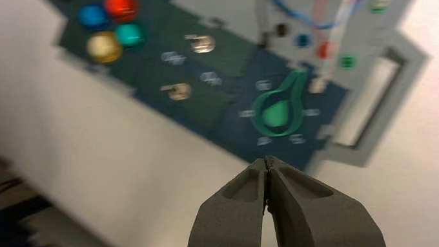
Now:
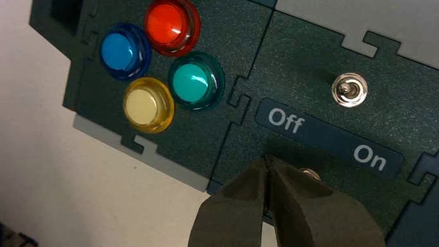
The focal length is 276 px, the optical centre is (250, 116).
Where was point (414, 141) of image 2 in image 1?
[231, 70]
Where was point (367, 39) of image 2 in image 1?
[212, 20]
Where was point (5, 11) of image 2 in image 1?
out of view
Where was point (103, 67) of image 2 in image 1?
[79, 23]
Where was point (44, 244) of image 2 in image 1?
[16, 165]
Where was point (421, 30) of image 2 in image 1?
[235, 18]
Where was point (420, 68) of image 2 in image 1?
[234, 36]
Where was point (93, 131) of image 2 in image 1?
[71, 60]
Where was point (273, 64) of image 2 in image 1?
[170, 29]
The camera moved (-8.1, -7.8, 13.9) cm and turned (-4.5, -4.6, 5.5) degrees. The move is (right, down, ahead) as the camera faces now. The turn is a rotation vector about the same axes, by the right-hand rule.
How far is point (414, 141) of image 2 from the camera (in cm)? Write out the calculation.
Same point in image 1: (231, 70)
Lens distortion: small
Without the rotation = (231, 70) rotated by (4.5, 4.6, -5.5) degrees = (248, 49)
Parallax in x = 248 - 414 = -166 px
Pixels from centre = 248 - 250 = -2 px
Depth = (focal length * move right - pixels from centre * move ahead) / parallax = (276 * (-8.1) - (-2) * 13.9) / (-166) = (-2235.6 - (-27.8)) / (-166) = -2207.8 / (-166) = 13.3 cm
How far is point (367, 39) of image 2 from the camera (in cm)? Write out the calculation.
Same point in image 1: (212, 20)
Lens distortion: small
Without the rotation = (212, 20) rotated by (4.5, 4.6, -5.5) degrees = (223, -1)
Parallax in x = 223 - 367 = -144 px
Pixels from centre = 223 - 250 = -27 px
Depth = (focal length * move right - pixels from centre * move ahead) / parallax = (276 * (-8.1) - (-27) * 13.9) / (-144) = (-2235.6 - (-375.3)) / (-144) = -1860.3 / (-144) = 12.9 cm
